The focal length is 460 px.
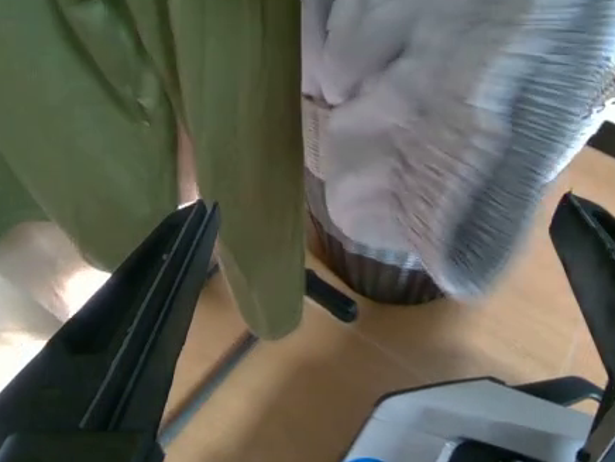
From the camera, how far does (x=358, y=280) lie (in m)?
0.875

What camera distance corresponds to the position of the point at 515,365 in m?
0.864

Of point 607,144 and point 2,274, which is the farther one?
point 607,144

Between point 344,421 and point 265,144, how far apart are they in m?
0.583

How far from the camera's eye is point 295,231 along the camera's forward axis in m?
0.512

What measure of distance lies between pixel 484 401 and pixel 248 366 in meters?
0.428

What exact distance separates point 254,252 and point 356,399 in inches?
17.46

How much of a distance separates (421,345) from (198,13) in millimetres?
746

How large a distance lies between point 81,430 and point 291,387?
781 millimetres

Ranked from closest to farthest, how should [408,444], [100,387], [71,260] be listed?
[100,387] → [408,444] → [71,260]

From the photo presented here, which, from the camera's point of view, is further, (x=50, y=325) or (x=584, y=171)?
(x=584, y=171)

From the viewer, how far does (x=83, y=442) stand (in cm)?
8.9

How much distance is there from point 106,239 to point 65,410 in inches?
16.44

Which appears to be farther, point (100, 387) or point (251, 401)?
point (251, 401)

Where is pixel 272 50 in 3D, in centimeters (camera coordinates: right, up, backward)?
(-2.3, 12.5, -32.5)

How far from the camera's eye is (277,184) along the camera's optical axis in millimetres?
440

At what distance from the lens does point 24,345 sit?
2.713ft

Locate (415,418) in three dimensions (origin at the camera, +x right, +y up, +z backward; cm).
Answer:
(13.8, -23.9, -58.5)

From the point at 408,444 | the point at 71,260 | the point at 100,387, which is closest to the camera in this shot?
the point at 100,387

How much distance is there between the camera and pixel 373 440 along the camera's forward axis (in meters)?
0.588

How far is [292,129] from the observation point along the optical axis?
1.305ft

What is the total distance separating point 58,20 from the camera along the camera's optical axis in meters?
0.312

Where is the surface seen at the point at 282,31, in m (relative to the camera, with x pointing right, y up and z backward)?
(-0.016, 0.135, -0.320)
